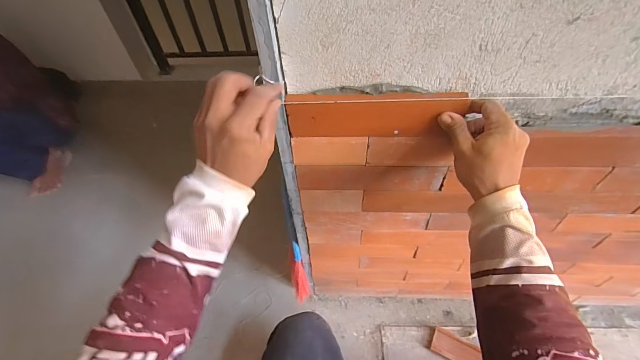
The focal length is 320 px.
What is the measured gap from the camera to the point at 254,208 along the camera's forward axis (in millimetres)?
1094

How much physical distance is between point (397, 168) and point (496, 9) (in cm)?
23.4

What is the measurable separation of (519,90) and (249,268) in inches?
31.51

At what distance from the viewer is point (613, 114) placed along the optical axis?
0.423 metres

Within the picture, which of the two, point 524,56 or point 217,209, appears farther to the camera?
point 524,56

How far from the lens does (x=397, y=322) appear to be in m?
0.864

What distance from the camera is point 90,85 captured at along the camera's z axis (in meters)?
1.350

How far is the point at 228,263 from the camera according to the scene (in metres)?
0.942

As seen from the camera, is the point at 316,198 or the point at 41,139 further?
the point at 41,139

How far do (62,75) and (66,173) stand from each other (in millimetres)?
385

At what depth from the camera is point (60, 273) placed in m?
1.311

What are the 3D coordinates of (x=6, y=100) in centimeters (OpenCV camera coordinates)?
(-102.2, -25.9, 104.2)

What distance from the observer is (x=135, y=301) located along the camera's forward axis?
11.90 inches

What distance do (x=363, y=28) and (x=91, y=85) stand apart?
1.440 meters

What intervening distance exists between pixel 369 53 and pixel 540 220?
1.500 ft

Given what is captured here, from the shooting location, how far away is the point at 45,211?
4.150 ft

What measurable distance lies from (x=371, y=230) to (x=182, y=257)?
39.9 centimetres

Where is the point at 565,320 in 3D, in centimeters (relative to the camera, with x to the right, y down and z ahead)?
(23.8, 13.7, 31.0)

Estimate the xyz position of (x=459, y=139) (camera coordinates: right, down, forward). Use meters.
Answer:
(0.167, -0.048, 0.382)

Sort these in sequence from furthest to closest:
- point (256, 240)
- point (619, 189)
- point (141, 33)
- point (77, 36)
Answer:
1. point (77, 36)
2. point (141, 33)
3. point (256, 240)
4. point (619, 189)

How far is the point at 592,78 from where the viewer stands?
387 millimetres

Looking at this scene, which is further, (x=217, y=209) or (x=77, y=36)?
(x=77, y=36)

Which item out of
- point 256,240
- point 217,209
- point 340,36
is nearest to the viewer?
point 217,209
